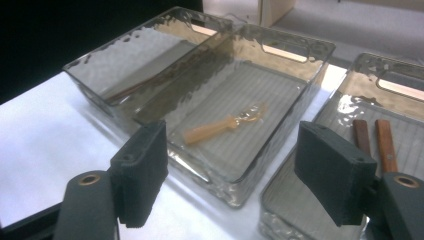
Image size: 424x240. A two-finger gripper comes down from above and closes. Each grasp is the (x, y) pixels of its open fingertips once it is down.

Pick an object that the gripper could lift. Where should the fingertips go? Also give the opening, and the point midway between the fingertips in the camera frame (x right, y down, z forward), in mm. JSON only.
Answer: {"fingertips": [[208, 123], [217, 139]], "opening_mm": 34, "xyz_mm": [1, 16, 321]}

